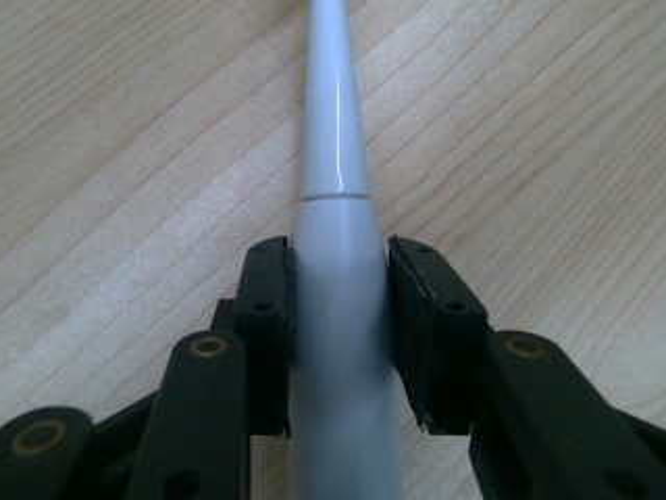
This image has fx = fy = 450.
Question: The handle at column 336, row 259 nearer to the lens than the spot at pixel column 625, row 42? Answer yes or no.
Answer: yes

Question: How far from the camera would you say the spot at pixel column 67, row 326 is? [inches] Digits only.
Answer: 4.1

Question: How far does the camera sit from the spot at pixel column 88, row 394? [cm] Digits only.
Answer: 10.3

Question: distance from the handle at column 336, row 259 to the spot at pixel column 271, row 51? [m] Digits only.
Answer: 0.062

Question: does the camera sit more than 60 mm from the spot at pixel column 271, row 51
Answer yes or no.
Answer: yes

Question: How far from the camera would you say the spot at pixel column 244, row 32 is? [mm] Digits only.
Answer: 114

